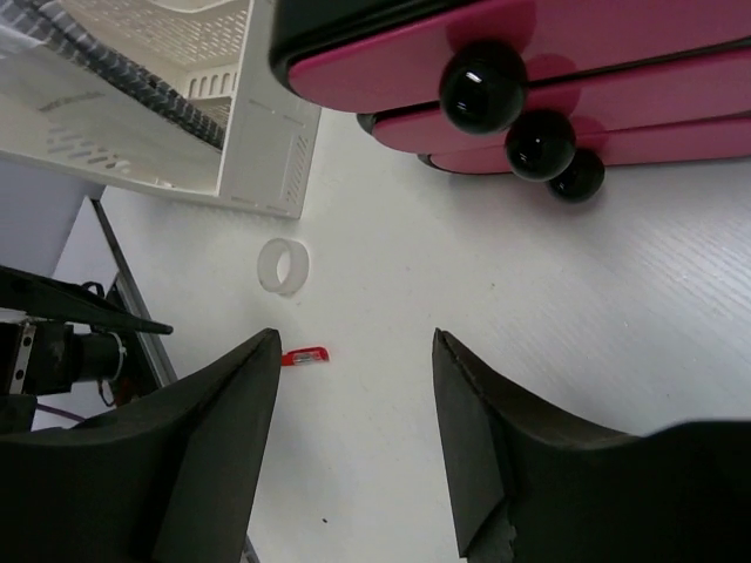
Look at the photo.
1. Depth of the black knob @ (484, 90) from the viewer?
15cm.
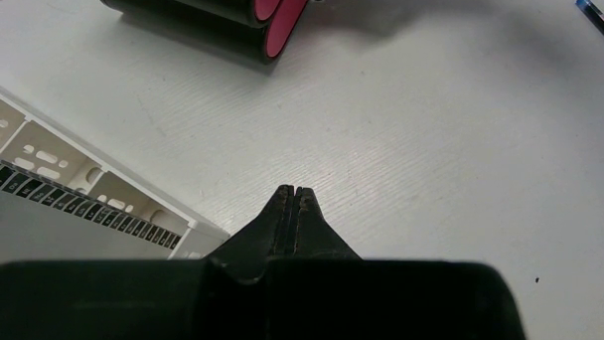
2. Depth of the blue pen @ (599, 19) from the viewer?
39cm.
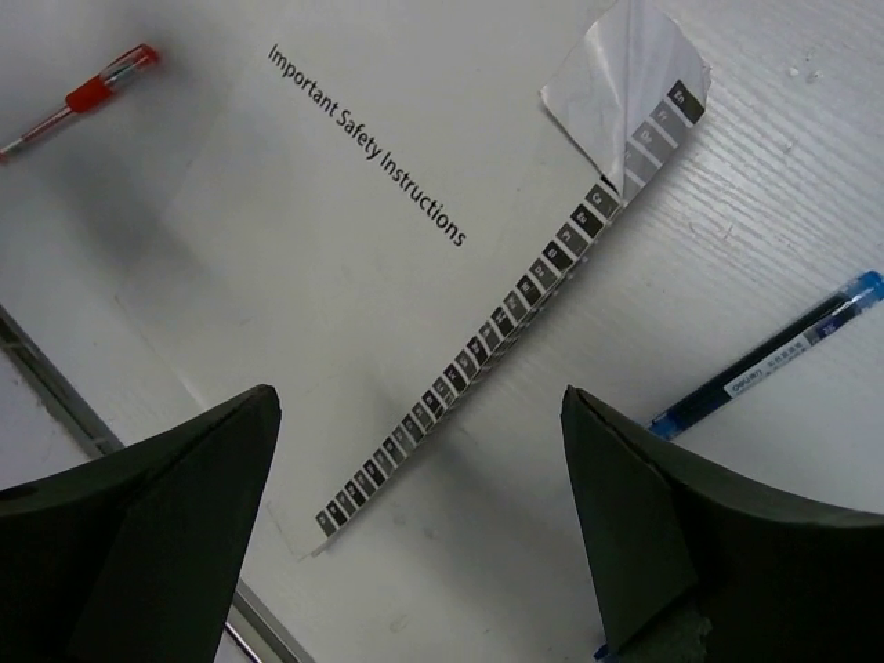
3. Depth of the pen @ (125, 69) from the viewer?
28cm.
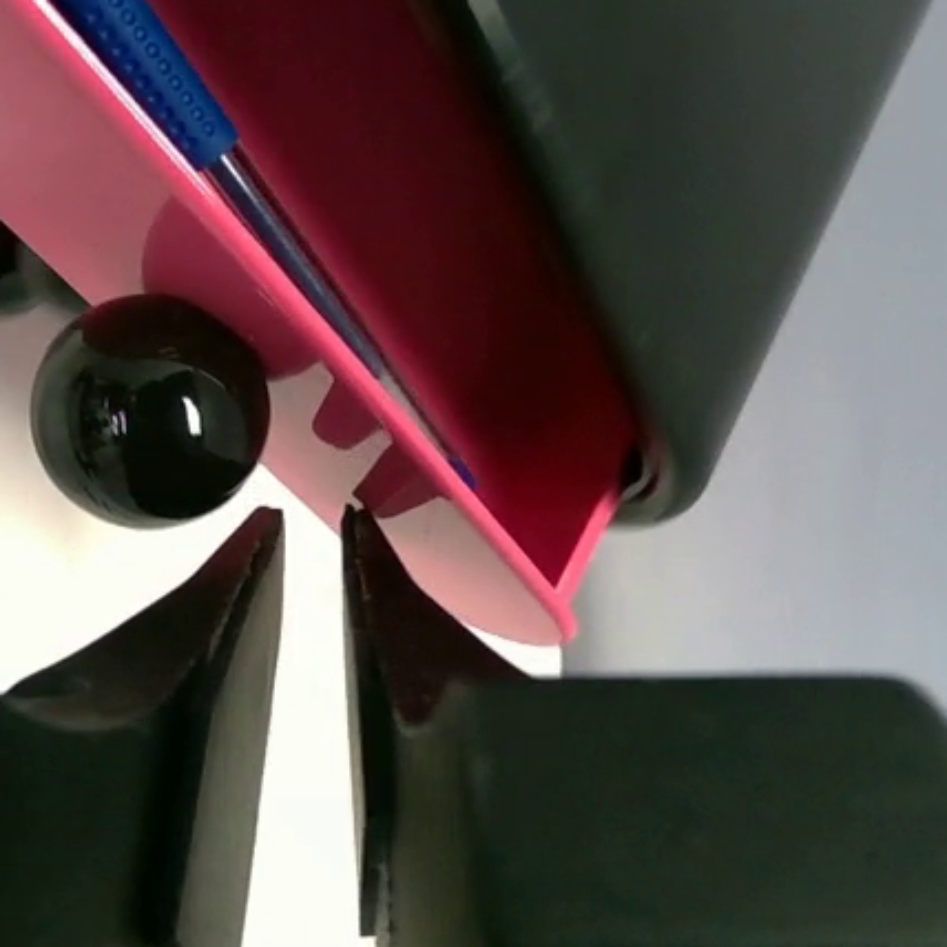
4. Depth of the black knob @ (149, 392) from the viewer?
12cm.
